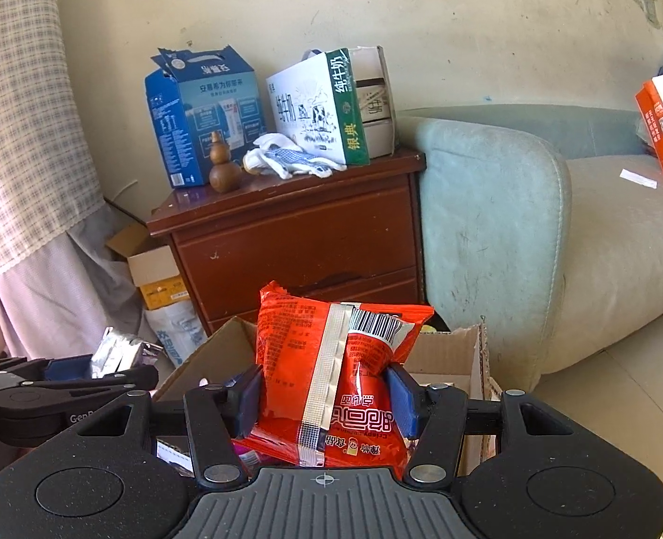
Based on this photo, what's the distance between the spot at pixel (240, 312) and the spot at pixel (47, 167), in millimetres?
500 millimetres
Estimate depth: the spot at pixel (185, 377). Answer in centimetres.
32.6 centimetres
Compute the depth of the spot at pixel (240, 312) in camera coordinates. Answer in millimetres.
641 millimetres
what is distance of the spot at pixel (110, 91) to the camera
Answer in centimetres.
73.0 centimetres
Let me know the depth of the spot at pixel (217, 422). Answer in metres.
0.074 metres
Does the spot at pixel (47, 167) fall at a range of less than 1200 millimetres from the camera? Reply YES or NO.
YES
